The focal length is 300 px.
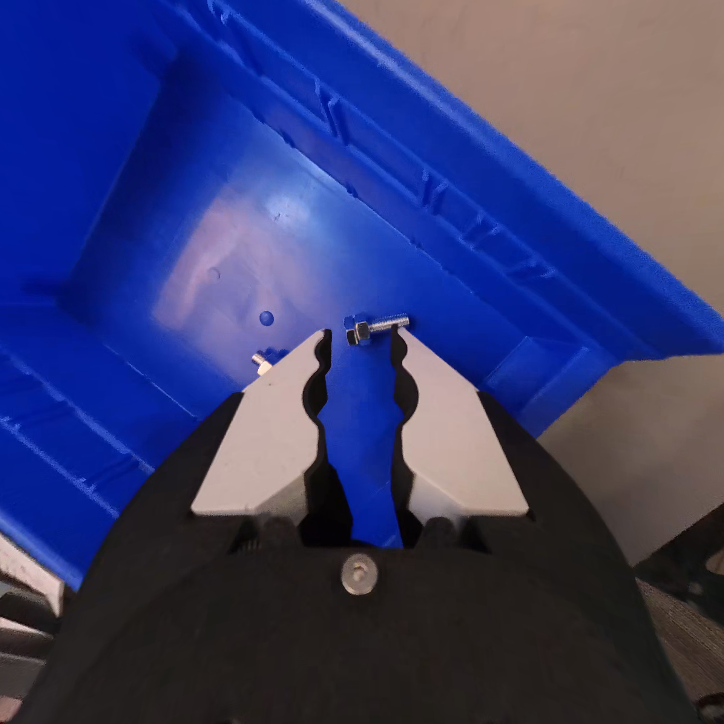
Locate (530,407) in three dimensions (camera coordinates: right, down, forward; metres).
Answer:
(0.076, 0.020, 0.137)

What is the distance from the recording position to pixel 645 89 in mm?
150

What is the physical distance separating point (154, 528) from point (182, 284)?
182mm

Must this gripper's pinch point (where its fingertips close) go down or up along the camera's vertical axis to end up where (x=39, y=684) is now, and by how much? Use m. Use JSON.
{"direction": "down", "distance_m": 0.060}

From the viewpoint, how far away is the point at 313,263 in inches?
7.33

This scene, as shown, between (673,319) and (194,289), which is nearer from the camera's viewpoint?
(673,319)

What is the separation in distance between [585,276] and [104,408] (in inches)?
9.61

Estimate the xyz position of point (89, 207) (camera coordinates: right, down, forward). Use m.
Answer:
(-0.173, -0.099, 0.193)

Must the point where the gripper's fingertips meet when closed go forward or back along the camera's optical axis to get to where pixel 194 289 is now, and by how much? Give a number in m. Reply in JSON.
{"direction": "forward", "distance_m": 0.049}

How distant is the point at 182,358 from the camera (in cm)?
21.1

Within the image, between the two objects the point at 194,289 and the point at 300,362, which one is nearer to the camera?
the point at 300,362

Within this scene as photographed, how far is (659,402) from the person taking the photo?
0.572 feet

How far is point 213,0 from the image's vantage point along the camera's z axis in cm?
10.1

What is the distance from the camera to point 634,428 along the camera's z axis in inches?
7.04

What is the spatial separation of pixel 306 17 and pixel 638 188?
0.177 metres

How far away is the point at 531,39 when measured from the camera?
6.05 inches

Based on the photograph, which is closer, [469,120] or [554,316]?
[469,120]

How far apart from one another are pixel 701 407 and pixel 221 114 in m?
0.323

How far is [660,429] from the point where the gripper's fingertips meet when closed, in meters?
0.184

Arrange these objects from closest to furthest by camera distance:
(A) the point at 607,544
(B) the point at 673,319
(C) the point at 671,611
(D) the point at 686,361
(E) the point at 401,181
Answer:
(A) the point at 607,544 < (B) the point at 673,319 < (E) the point at 401,181 < (D) the point at 686,361 < (C) the point at 671,611

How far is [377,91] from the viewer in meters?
0.086

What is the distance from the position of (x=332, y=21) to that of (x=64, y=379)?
21.9 centimetres

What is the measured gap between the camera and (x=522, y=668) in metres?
0.040

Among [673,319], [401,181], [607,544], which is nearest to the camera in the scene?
[607,544]

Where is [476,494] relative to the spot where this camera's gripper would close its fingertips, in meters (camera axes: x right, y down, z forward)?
(0.024, 0.044, -0.087)

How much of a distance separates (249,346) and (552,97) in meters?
0.219

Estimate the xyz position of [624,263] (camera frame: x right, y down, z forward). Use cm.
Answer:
(6.6, -2.5, 7.6)
